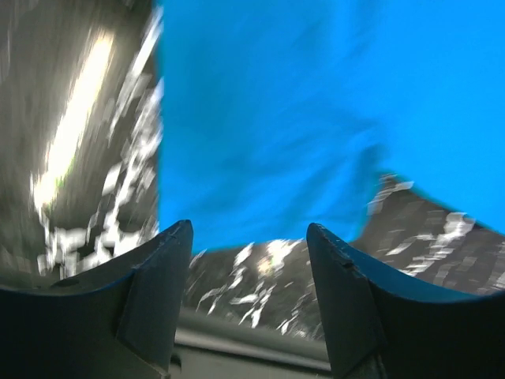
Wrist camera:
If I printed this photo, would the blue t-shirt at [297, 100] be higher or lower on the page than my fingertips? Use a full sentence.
In the photo, the blue t-shirt at [297, 100] appears higher than the fingertips.
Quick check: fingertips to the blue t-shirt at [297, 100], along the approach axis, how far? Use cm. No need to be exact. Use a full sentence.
Ignoring sideways offset, the blue t-shirt at [297, 100] is ahead of the fingertips along the approach axis by 11 cm.
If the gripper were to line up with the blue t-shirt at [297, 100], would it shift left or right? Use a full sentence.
To center on the blue t-shirt at [297, 100], the arm must translate right.
